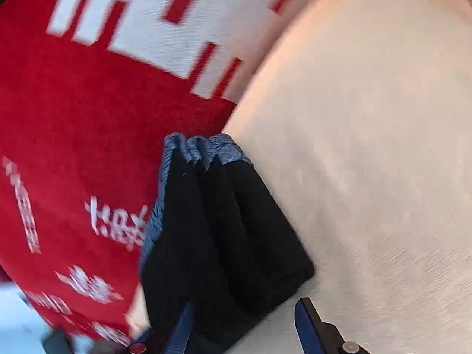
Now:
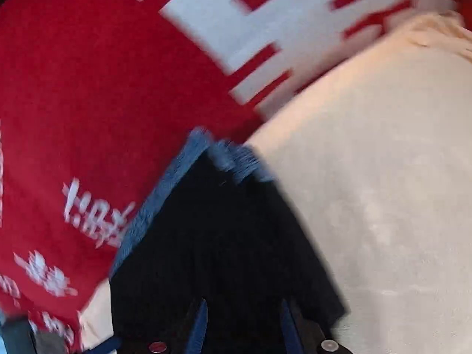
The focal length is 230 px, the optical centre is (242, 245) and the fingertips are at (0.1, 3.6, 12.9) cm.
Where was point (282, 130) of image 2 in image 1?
[250, 109]
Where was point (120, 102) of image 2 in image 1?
[108, 128]
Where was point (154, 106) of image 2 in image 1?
[135, 123]
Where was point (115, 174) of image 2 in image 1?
[123, 185]
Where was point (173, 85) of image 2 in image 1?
[143, 101]
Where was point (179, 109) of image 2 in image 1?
[156, 119]
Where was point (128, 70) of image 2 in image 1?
[102, 102]
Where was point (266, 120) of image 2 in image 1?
[237, 103]
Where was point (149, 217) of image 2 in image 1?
[158, 213]
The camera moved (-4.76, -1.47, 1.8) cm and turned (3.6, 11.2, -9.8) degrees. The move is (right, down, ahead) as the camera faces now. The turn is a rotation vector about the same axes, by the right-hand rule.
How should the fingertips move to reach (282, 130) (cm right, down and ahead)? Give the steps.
In image 1: (250, 109)
Lens distortion: large, but it mostly cancels out here
Without the rotation = (250, 109) rotated by (-3.6, -11.2, 9.8) degrees = (227, 127)
Shift in x = 227 - 282 = -55 px
Pixels from centre = 227 - 242 = -15 px
Depth = (focal length * move right - pixels from centre * move ahead) / shift = (230 * (-4.76) - (-15) * 1.8) / (-55) = (-1094.8 - (-27)) / (-55) = -1067.8 / (-55) = 19.4 cm
Right of the camera ≈ 3.7 cm
Down from the camera ≈ -10.8 cm
From the fingertips = (right, down, depth) - fingertips = (3.7, -10.8, 19.4) - (0.1, 3.6, 12.9) = (3.6, -14.4, 6.5) cm
Between the fingers? no
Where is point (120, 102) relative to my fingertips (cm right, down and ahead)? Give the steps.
In image 1: (108, 128)
Lens distortion: too large to triangulate
Depth ≈ 14.3 cm
Right of the camera ≈ -10.1 cm
Down from the camera ≈ -11.8 cm
From the fingertips = (right, down, depth) - fingertips = (-10.1, -11.8, 14.3) - (0.1, 3.6, 12.9) = (-10.2, -15.4, 1.4) cm
Between the fingers? no
